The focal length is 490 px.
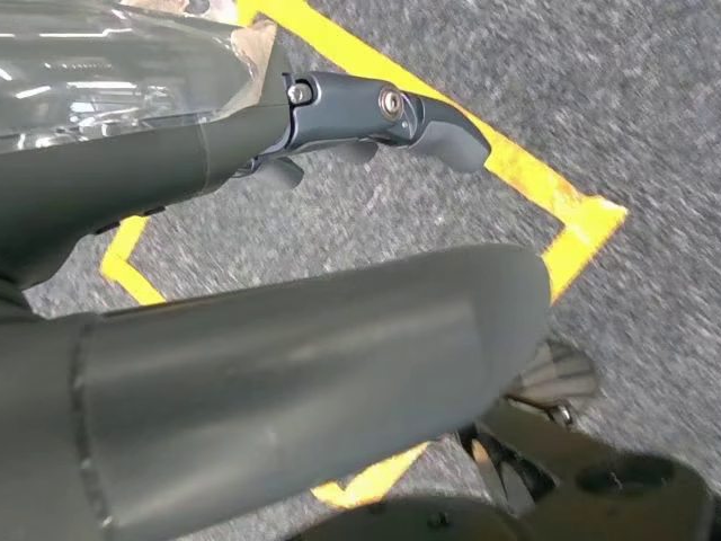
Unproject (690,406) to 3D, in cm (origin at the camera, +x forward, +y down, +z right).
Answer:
(19.9, 5.7, 13.8)

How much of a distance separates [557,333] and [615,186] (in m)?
0.067

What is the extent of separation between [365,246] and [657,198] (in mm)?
130

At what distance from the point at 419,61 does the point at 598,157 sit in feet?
0.293

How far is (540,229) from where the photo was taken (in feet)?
0.696

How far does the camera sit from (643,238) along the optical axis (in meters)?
0.196

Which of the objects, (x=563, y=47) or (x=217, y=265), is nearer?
(x=563, y=47)

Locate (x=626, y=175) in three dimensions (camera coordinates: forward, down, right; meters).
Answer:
(0.195, -0.039, 0.109)

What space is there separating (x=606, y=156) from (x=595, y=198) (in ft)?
0.058

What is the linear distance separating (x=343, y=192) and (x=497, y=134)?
0.080 metres

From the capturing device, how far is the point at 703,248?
7.43 inches

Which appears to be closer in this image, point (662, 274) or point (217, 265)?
point (662, 274)

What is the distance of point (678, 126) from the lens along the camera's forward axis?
0.186m

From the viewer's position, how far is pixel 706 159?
0.604 feet

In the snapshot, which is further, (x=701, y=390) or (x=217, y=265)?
(x=217, y=265)

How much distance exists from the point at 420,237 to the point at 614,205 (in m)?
0.085

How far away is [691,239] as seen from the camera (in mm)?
190

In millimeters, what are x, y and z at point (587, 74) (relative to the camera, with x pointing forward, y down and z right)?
(196, -80, 92)

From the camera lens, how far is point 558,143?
20.4cm

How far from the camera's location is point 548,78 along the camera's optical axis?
0.662 feet

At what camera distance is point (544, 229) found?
8.33 inches
